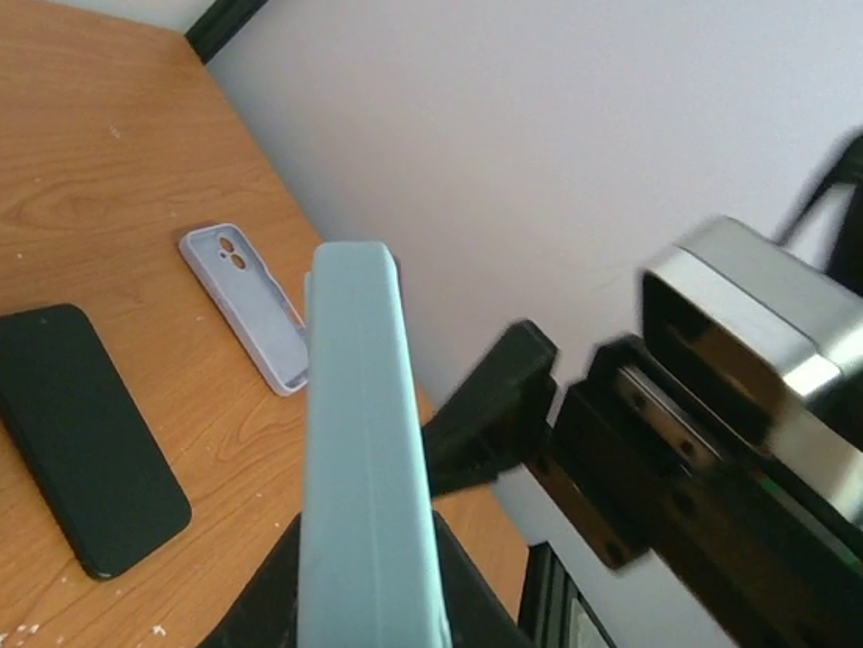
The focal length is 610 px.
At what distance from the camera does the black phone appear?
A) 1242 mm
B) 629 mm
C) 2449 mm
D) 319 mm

D

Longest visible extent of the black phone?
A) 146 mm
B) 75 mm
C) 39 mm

A

